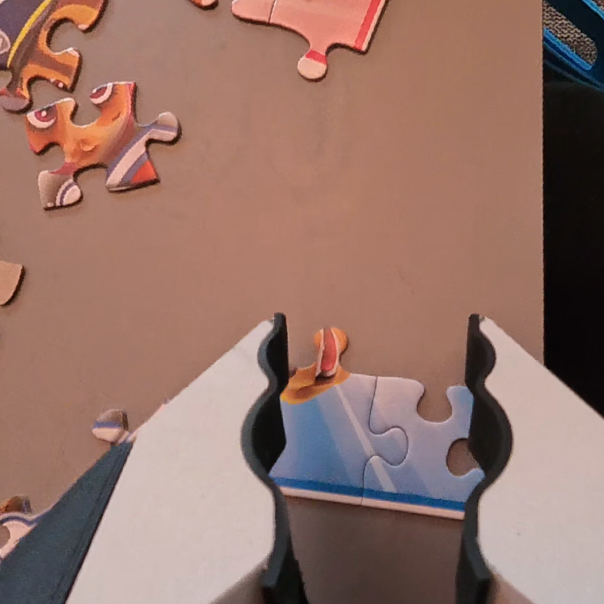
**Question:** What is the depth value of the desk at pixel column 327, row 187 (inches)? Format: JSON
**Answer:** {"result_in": 7.1}

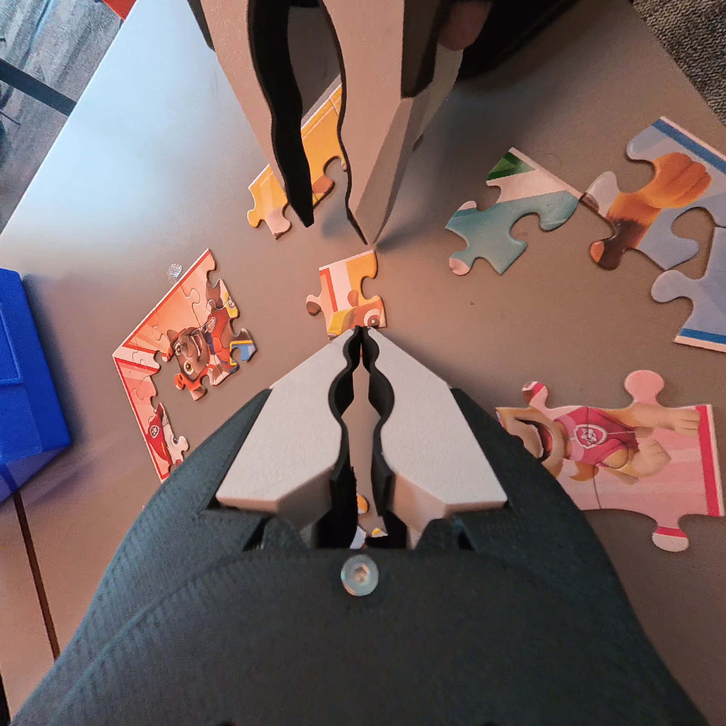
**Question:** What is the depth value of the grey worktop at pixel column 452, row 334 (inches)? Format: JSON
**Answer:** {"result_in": 5.4}

